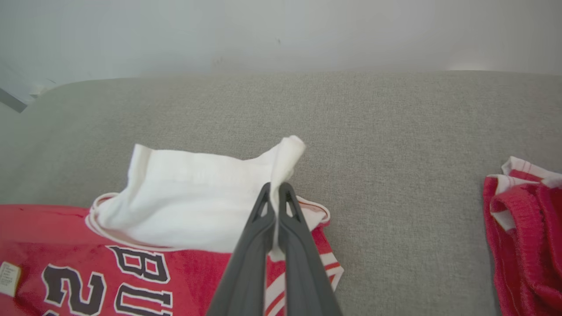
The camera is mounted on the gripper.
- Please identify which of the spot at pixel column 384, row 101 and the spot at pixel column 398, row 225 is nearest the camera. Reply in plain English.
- Of the spot at pixel column 384, row 101 and the spot at pixel column 398, row 225, the one in front from the camera's view is the spot at pixel column 398, row 225.
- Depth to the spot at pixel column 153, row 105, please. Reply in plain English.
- The distance between the lens and the spot at pixel column 153, row 105 is 32.6 cm.
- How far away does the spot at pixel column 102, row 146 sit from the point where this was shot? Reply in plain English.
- The spot at pixel column 102, row 146 is at a depth of 29.8 cm.
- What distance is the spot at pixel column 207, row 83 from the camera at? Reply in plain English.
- From where the picture was taken, the spot at pixel column 207, row 83 is about 33.3 cm away.
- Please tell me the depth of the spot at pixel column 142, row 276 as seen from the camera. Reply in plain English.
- The distance between the camera and the spot at pixel column 142, row 276 comes out to 20.1 cm.
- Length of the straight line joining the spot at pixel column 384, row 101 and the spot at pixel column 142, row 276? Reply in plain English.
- The distance separating the spot at pixel column 384, row 101 and the spot at pixel column 142, row 276 is roughly 31.5 cm.
